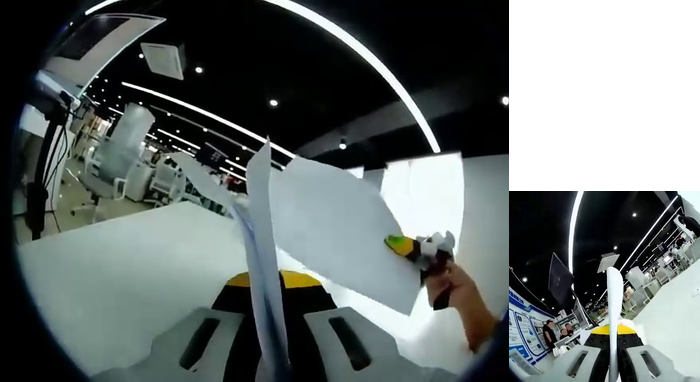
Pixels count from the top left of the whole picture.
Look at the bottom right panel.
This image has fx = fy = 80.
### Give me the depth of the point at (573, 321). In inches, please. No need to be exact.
Approx. 164 in.

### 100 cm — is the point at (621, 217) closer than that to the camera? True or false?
False.

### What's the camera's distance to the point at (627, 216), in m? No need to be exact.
Approx. 2.03 m.

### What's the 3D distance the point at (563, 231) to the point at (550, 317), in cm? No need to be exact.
Approx. 457 cm.

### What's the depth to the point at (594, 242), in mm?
Approx. 2611 mm.

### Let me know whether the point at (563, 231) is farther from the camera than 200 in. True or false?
False.

